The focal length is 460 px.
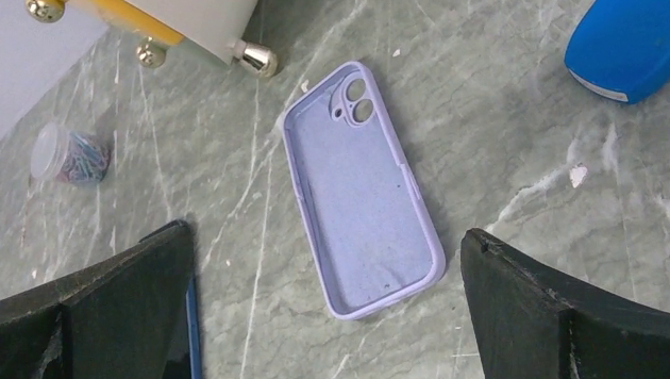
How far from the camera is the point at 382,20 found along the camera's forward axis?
0.30 meters

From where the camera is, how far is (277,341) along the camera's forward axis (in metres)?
0.30

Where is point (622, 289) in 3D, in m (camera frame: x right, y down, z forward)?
(0.121, 0.042, 0.190)

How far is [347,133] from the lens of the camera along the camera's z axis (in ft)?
0.97

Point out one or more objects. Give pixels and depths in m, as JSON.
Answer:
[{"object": "blue block", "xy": [638, 37], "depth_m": 0.187}]

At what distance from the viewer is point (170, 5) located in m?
0.25

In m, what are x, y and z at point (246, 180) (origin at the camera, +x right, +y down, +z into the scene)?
(-0.068, -0.007, 0.353)

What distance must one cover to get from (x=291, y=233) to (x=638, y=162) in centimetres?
20.3

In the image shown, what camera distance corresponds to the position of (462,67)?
25.9 centimetres

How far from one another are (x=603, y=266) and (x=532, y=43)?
0.386ft

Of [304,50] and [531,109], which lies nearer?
[531,109]

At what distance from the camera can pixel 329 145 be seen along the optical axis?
0.30 meters

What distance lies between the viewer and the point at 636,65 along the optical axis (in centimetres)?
18.7

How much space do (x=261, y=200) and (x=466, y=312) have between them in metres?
0.17

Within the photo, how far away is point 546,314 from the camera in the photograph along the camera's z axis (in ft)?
0.28

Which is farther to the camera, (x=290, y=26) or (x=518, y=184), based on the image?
(x=290, y=26)

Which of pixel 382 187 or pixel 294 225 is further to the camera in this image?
pixel 294 225
